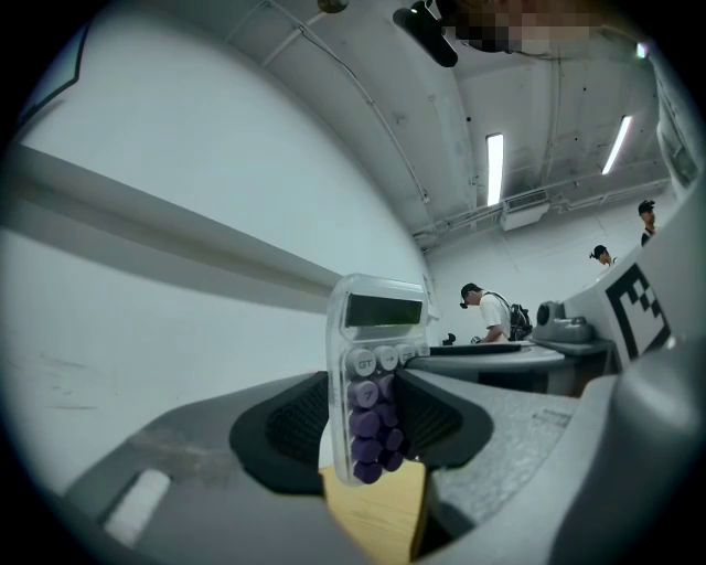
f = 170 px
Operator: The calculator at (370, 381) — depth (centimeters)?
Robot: 10
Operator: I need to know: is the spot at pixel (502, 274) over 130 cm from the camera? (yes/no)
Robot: Yes
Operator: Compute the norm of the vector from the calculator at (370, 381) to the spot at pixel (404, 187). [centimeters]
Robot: 242
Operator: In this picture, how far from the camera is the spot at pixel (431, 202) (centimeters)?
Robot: 245
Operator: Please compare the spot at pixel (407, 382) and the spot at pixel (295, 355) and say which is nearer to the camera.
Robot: spot at pixel (407, 382)
